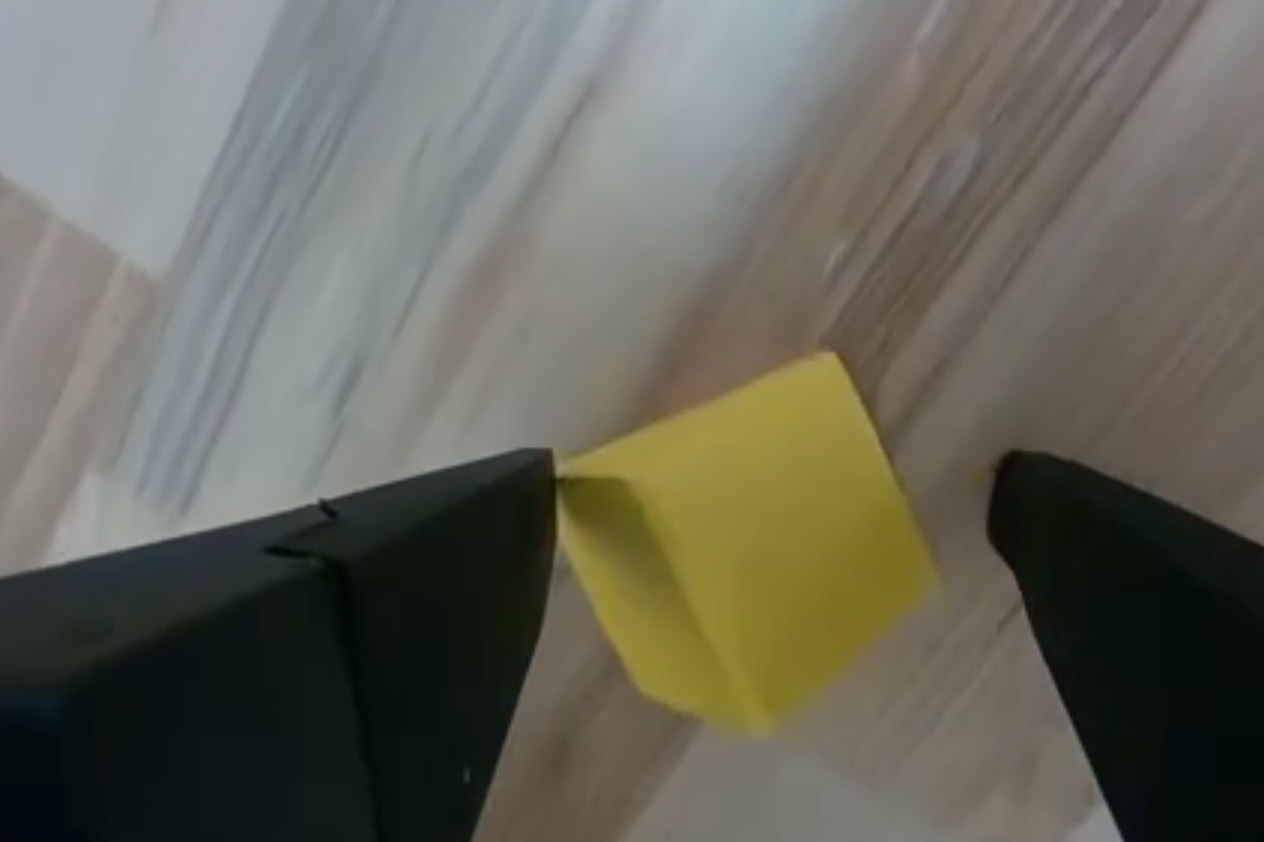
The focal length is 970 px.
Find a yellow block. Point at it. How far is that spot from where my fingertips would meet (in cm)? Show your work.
Where the fingertips would meet: at (786, 494), depth ≈ 11.0 cm
Yellow block: at (745, 538), depth ≈ 10.8 cm
Forward = object depth - fingertip depth = 10.8 - 11.0 = -0.2 cm
Right of the fingertips ≈ -0.5 cm
Down from the fingertips ≈ 0.5 cm
Straight-line distance = sqrt(forward^2 + right^2 + down^2) = sqrt((-0.2)^2 + (-0.5)^2 + 0.5^2) = 0.7 cm
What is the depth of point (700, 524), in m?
0.106
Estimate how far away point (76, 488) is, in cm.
13.9
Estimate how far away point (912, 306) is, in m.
0.115
